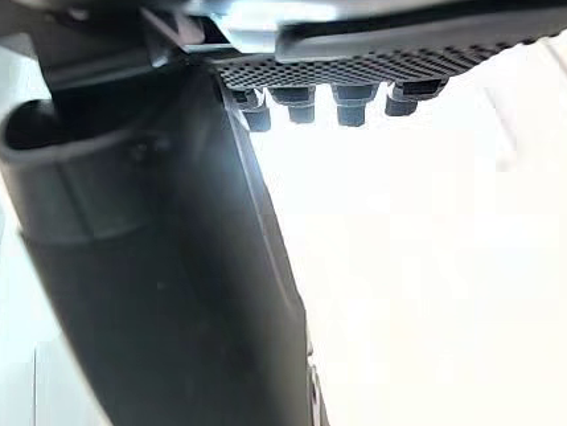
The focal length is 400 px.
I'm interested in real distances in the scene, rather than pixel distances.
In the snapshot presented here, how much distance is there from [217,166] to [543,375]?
0.797 metres

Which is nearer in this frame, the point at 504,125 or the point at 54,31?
the point at 54,31

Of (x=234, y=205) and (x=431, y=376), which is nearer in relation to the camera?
(x=234, y=205)

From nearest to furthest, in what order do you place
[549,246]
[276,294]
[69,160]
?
[69,160] < [276,294] < [549,246]

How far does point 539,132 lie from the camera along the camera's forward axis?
73.0 cm

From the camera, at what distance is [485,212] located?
76.8 centimetres

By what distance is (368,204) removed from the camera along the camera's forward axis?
0.955 m

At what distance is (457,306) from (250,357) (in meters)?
0.805

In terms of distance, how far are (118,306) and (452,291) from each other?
82.3 centimetres

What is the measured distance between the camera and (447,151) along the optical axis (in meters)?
0.846

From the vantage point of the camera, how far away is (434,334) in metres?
0.792

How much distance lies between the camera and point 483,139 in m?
0.783

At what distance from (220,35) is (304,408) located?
66mm

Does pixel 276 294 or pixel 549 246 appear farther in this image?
pixel 549 246

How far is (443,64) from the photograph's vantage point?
72 millimetres

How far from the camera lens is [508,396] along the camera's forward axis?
2.249 feet

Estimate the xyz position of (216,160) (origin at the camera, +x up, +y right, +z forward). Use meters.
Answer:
(0.007, -0.009, 0.056)

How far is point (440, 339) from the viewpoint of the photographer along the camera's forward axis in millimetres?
782

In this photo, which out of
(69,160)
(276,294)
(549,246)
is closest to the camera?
(69,160)

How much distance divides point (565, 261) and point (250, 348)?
2.552 ft

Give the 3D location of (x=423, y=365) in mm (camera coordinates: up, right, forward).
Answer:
(-305, 280, 795)

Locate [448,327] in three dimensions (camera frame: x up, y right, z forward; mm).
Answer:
(-225, 325, 776)

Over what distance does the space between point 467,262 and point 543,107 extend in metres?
0.334
